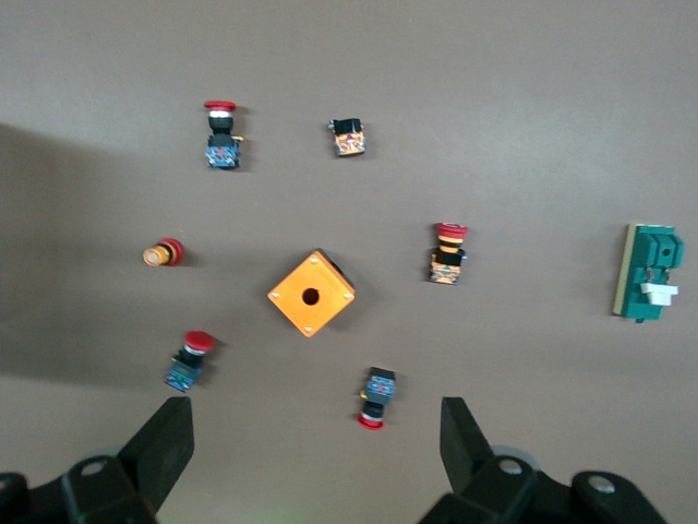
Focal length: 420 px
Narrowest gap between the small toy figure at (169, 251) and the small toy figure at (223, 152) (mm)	113
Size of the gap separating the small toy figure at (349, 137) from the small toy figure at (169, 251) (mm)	237
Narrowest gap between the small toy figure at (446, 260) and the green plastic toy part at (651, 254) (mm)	209
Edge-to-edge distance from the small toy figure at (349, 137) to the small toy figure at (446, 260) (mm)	129
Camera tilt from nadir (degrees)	10
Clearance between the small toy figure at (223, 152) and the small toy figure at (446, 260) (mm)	259
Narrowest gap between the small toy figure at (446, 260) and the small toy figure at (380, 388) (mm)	140
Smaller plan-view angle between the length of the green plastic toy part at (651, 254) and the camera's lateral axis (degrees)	87
